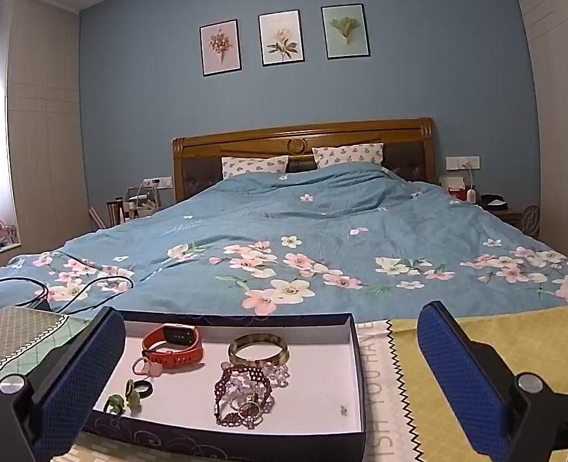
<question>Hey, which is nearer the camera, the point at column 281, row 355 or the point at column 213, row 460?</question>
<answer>the point at column 213, row 460</answer>
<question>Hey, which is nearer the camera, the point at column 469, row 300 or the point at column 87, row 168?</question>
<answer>the point at column 469, row 300</answer>
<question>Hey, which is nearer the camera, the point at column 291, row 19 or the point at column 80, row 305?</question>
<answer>the point at column 80, row 305</answer>
